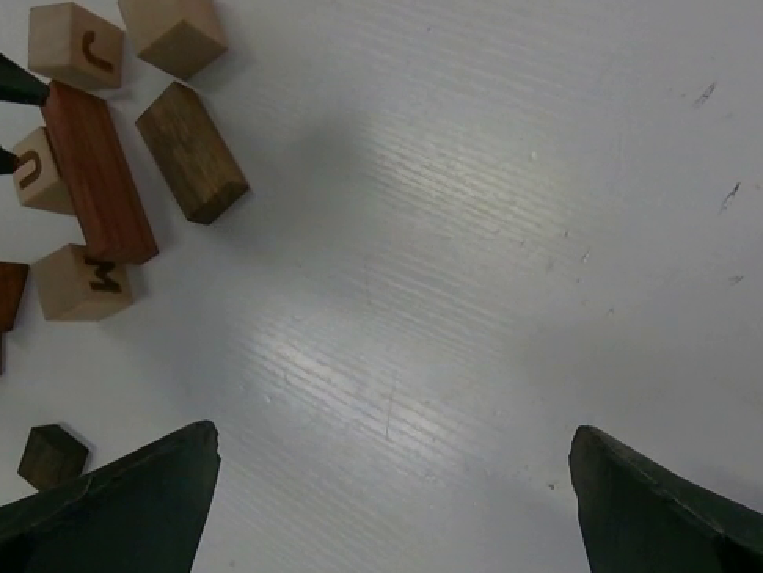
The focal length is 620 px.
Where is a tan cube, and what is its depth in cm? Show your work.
Position in the image: (79, 286)
Edge pixels: (73, 245), (91, 320)
Size in the image = √((91 − 73)² + (320 − 245)²) = 77 px
True size ≈ 3.8 cm
Depth = focal length × true size / size in the image = 620 × 3.8 / 77 = 30.6 cm
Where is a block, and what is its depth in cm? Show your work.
Position in the image: (173, 22)
Edge pixels: (134, 42), (215, 13)
Size in the image = √((215 − 134)² + (42 − 13)²) = 86 px
True size ≈ 3.8 cm
Depth = focal length × true size / size in the image = 620 × 3.8 / 86 = 27.4 cm
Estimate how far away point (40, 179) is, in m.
0.292
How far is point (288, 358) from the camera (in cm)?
28.0
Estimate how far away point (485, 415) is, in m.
0.246
